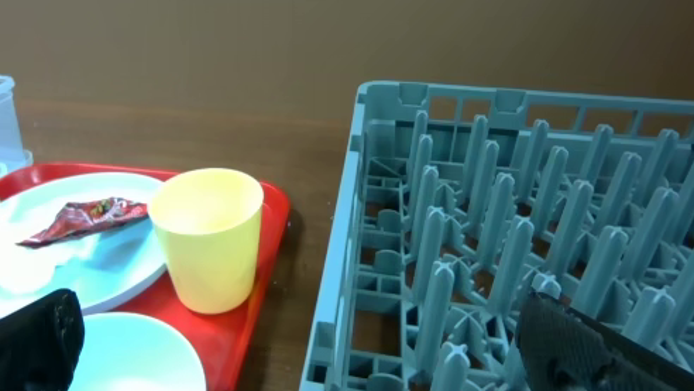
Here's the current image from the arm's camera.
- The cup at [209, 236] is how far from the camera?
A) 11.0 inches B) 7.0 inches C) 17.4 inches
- A
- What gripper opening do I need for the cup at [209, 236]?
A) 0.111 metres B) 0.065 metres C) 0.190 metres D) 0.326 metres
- B
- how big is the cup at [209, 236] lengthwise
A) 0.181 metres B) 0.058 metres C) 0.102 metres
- C
